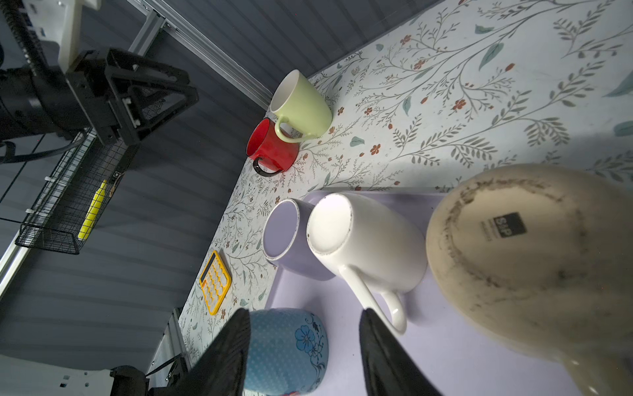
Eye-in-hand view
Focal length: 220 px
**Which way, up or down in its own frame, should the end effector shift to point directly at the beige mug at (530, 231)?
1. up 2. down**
1. up

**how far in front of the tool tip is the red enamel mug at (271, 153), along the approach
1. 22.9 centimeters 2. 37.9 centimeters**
2. 37.9 centimeters

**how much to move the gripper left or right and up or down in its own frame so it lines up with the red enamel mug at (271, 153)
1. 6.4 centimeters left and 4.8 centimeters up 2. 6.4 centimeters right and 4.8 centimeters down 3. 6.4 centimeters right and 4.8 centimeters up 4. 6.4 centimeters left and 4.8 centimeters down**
4. 6.4 centimeters left and 4.8 centimeters down

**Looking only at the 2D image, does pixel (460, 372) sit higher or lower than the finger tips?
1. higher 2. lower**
2. lower

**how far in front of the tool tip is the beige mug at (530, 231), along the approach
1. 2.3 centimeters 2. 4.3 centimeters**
1. 2.3 centimeters

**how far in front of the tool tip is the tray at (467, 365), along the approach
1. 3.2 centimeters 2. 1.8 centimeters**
1. 3.2 centimeters

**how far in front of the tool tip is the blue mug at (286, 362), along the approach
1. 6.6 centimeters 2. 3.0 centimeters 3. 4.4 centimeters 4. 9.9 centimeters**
1. 6.6 centimeters

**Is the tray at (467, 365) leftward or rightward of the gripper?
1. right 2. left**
1. right

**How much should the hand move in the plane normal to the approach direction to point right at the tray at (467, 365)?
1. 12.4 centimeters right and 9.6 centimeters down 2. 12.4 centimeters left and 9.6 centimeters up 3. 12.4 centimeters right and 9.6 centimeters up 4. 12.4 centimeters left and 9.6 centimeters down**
1. 12.4 centimeters right and 9.6 centimeters down

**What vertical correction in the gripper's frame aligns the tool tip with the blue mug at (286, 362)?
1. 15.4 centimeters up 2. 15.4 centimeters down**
2. 15.4 centimeters down

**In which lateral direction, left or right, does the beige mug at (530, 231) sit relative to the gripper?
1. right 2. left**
1. right

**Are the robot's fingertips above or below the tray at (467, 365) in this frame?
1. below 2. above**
2. above

